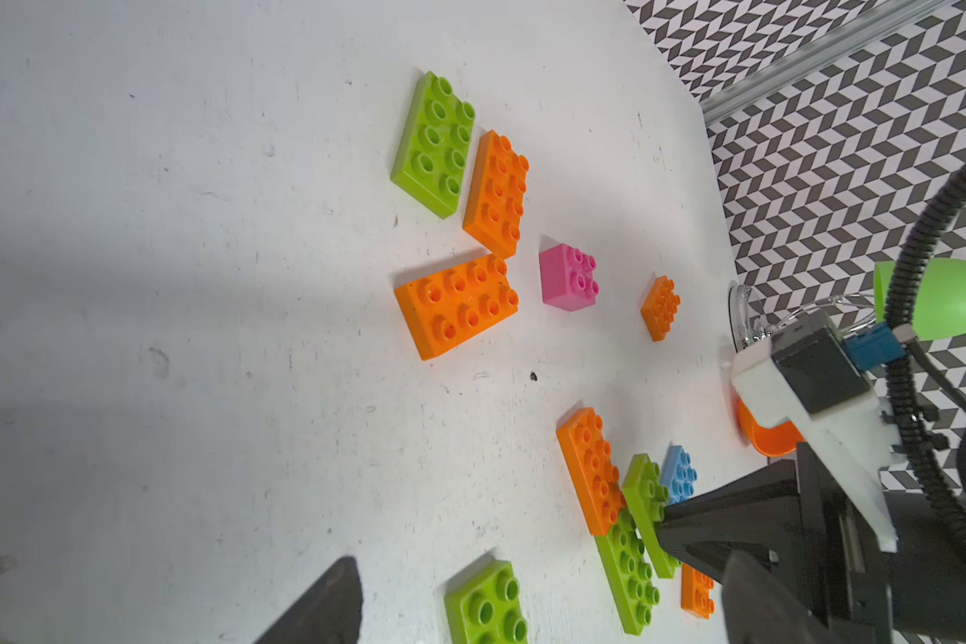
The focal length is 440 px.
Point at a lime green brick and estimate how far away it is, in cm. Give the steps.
Pixel: (485, 618)
Edge pixels: (450, 632), (523, 618)
Size in pixels = √((523 − 450)² + (632 − 618)²) = 74 px
Actual size ≈ 3.1 cm
Distance = focal length × actual size / size in pixels = 440 × 3.1 / 74 = 18.4 cm
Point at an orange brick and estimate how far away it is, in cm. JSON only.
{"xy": [595, 476], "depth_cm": 26.1}
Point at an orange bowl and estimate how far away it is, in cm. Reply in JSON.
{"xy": [782, 446], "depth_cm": 53.3}
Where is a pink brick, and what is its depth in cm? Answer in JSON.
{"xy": [568, 285], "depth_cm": 26.6}
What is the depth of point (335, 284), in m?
0.169
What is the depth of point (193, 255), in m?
0.134
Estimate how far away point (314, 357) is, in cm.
15.6
